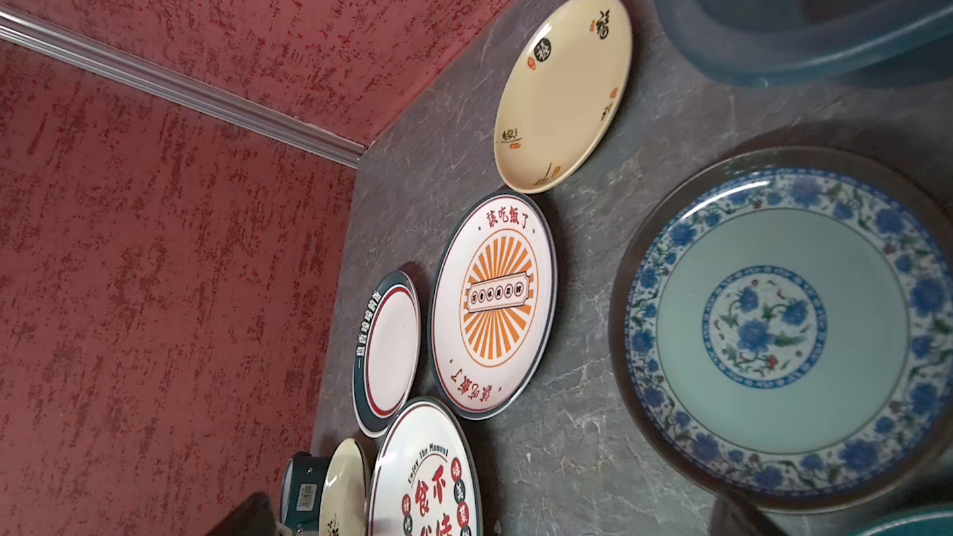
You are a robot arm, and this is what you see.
Prompt: Which sideways move, left or right, lines the gripper up with the small blue floral plate located at (798, 318)?
1. left
2. right
Response: 2

Prompt: Would 7 inches of travel straight ahead put the fingertips further forward than the small blue floral plate located at (798, 318)?
1. No
2. Yes
Response: 2

